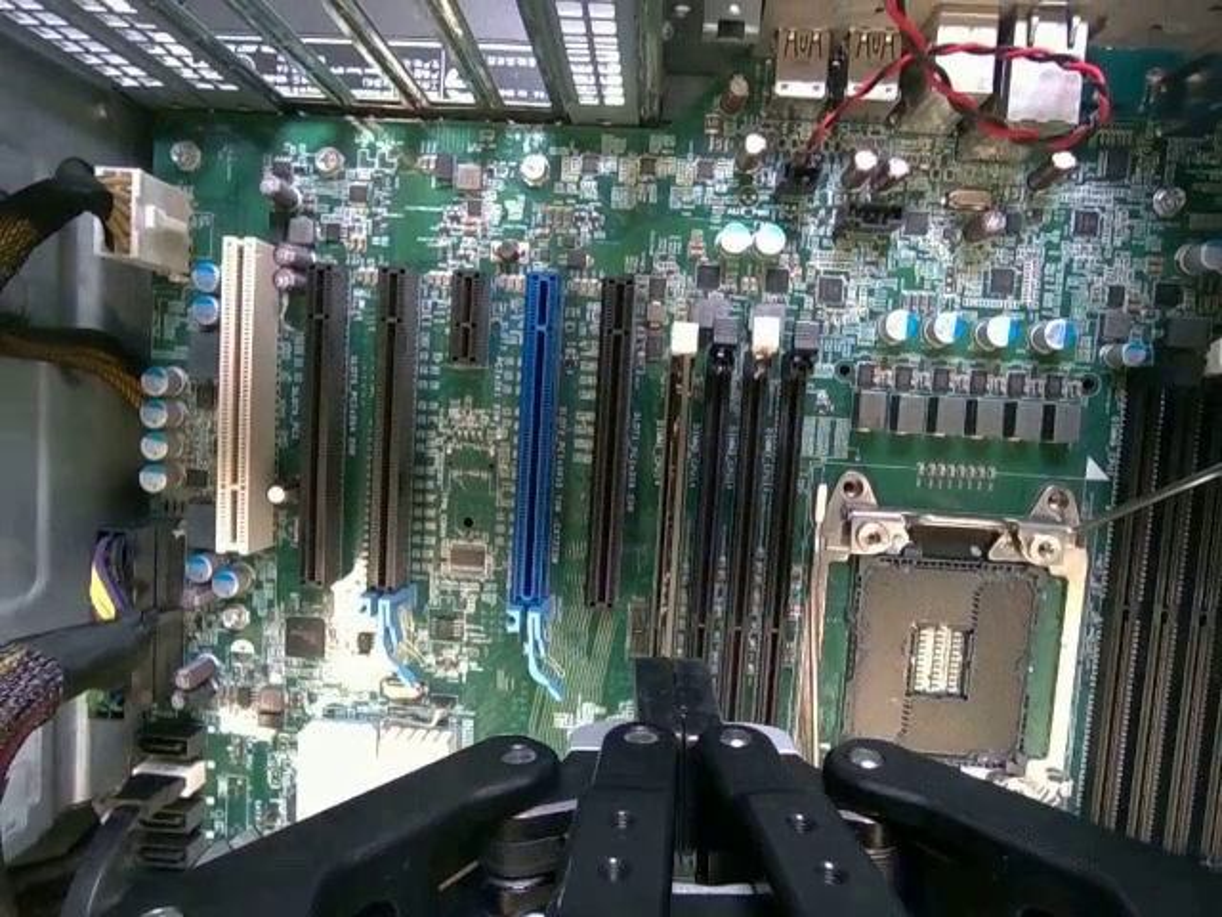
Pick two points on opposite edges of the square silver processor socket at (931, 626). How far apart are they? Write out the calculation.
Physical size ≈ 7.4 cm
Edges: (813, 614), (1077, 641)
Size in the image = √((1077 − 813)² + (641 − 614)²) = 265 px
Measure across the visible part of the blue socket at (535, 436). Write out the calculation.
Physical size ≈ 10.8 cm
Edges: (533, 677), (537, 272)
Size in the image = √((537 − 533)² + (677 − 272)²) = 405 px
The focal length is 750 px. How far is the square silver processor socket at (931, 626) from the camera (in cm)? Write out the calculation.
Depth = focal length × physical size / size in the image = 750 × 7.4 / 265 = 20.9 cm
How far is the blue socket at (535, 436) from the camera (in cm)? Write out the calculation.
Depth = focal length × physical size / size in the image = 750 × 10.8 / 405 = 20.0 cm
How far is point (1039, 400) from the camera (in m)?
0.20
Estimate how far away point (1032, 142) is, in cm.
19.0
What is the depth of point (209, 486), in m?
0.21
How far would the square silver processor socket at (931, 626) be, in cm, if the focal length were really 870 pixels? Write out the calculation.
Depth = focal length × physical size / size in the image = 870 × 7.4 / 265 = 24.3 cm
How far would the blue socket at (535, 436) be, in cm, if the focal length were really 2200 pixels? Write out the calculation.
Depth = focal length × physical size / size in the image = 2200 × 10.8 / 405 = 58.7 cm
